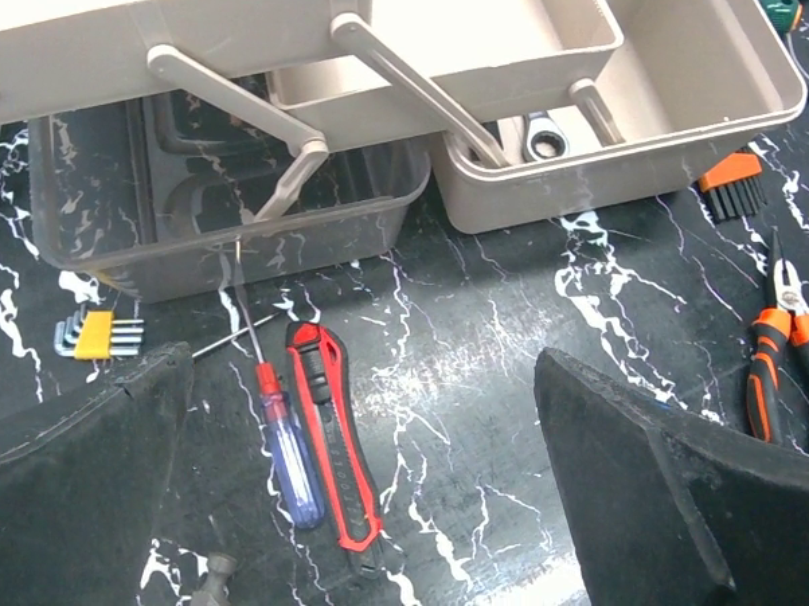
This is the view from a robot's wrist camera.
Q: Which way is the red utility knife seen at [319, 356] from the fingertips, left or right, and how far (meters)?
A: left: 0.030
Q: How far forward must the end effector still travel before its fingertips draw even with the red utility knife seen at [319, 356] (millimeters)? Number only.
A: 124
